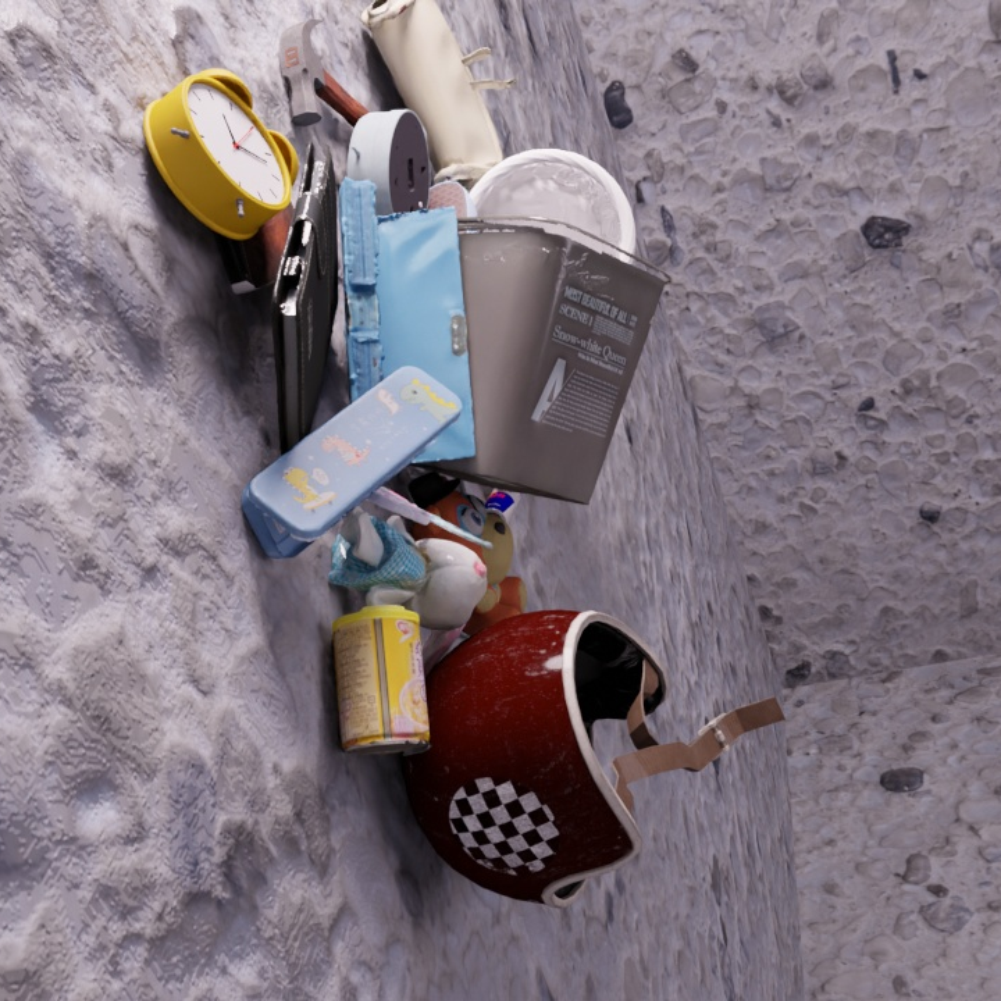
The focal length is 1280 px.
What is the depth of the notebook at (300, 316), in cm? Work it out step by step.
Edge pixels: (310, 145), (308, 434)
Actual size across the line of sight ≈ 22.1 cm
Size in the image = √((310 - 308)² + (434 - 145)²) = 289 px
Distance from the camera = focal length · actual size / size in the image = 1280 · 22.1 / 289 = 97.9 cm
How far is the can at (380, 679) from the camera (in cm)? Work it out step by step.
Edge pixels: (374, 606), (386, 752)
Actual size across the line of sight ≈ 11.0 cm
Size in the image = √((386 - 374)² + (752 - 606)²) = 146 px
Distance from the camera = focal length · actual size / size in the image = 1280 · 11.0 / 146 = 96.4 cm
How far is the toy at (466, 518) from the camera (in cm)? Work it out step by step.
Edge pixels: (448, 477), (467, 635)
Actual size across the line of sight ≈ 14.7 cm
Size in the image = √((467 - 448)² + (635 - 477)²) = 159 px
Distance from the camera = focal length · actual size / size in the image = 1280 · 14.7 / 159 = 118.3 cm
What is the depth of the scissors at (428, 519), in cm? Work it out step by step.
Edge pixels: (372, 492), (487, 548)
Actual size across the line of sight ≈ 10.5 cm
Size in the image = √((487 - 372)² + (548 - 492)²) = 128 px
Distance from the camera = focal length · actual size / size in the image = 1280 · 10.5 / 128 = 105.0 cm
